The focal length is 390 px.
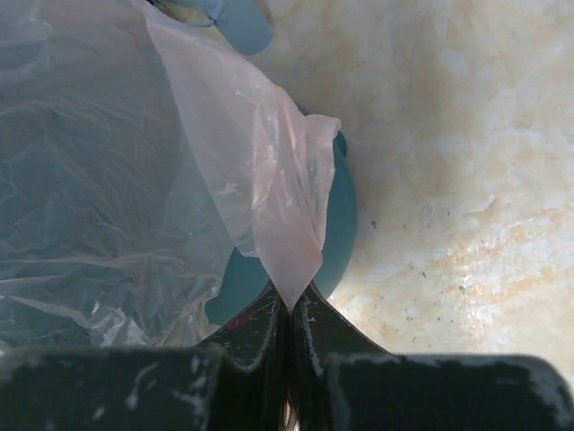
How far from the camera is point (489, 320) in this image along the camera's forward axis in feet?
0.923

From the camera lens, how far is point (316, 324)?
3.45 inches

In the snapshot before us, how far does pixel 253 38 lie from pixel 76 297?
0.890 feet

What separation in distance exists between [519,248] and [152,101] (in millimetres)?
252

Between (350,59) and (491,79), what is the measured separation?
0.354 feet

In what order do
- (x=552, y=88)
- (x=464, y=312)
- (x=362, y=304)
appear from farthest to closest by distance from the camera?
(x=362, y=304), (x=464, y=312), (x=552, y=88)

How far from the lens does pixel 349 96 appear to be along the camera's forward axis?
31.6 cm

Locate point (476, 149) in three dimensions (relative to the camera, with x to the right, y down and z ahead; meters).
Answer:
(0.134, -0.047, 0.269)

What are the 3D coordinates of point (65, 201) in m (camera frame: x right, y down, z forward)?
(-0.058, -0.004, 0.104)

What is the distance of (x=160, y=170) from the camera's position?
0.439ft

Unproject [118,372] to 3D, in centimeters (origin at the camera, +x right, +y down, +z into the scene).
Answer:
(-1.4, 1.3, 3.3)

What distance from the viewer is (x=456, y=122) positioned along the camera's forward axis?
10.77 inches

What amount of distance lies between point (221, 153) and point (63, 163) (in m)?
0.050

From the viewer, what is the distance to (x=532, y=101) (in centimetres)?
24.6

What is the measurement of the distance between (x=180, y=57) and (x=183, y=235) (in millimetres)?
65

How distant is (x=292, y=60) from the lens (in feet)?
1.115

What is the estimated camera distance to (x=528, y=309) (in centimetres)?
26.5

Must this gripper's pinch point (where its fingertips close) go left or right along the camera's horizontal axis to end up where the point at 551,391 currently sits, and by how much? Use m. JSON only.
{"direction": "right", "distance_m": 0.020}

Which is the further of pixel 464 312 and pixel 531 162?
pixel 464 312

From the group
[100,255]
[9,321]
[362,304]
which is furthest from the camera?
[362,304]

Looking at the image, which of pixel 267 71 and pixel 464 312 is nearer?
pixel 464 312

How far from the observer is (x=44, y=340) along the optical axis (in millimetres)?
91

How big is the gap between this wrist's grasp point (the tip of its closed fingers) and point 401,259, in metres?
0.188

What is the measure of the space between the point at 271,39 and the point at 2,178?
0.984 ft

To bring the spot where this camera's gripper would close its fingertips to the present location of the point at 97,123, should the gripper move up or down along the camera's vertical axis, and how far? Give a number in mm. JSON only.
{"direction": "up", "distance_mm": 50}

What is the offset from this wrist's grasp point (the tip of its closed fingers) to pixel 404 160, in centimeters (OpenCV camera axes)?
(8.9, -6.4, 15.0)
